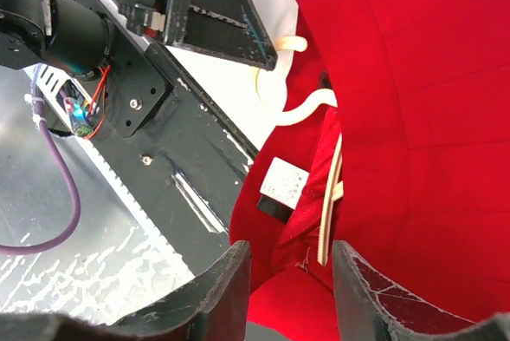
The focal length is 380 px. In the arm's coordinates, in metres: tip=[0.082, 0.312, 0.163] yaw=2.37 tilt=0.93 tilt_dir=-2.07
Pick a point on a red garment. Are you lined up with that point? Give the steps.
Red garment: pixel (499, 88)
Spot straight below the gripper: (342, 230)
Error right in the picture ≈ 0.092 m
Error up in the picture ≈ 0.086 m
Picture right, in the arm's axes = (cos(yaw), sin(yaw)) = (cos(2.37), sin(2.37)) = (-0.717, 0.697)
Picture up, in the arm's axes = (-sin(yaw), cos(yaw)) = (-0.697, -0.717)
Move = error right * picture right + error up * picture up = 0.092 * (-0.717, 0.697) + 0.086 * (-0.697, -0.717) = (-0.126, 0.002) m
New position = tip + move = (0.082, 0.312) + (-0.126, 0.002) = (-0.044, 0.314) m
Length of the move = sqrt((-0.126)^2 + 0.002^2) = 0.126 m
Lined up (within 0.02 m)? 0.126 >= 0.02, so no
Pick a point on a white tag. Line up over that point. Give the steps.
White tag: pixel (284, 181)
Spot straight below the gripper: (342, 230)
Error right in the picture ≈ -0.053 m
Error up in the picture ≈ 0.034 m
Picture right, in the arm's axes = (cos(yaw), sin(yaw)) = (cos(2.37), sin(2.37)) = (-0.717, 0.697)
Picture up, in the arm's axes = (-sin(yaw), cos(yaw)) = (-0.697, -0.717)
Move = error right * picture right + error up * picture up = -0.053 * (-0.717, 0.697) + 0.034 * (-0.697, -0.717) = (0.014, -0.061) m
New position = tip + move = (0.082, 0.312) + (0.014, -0.061) = (0.096, 0.251) m
Length of the move = sqrt(0.014^2 + (-0.061)^2) = 0.063 m
Lined up before the move (within 0.02 m)? 0.063 >= 0.02, so no
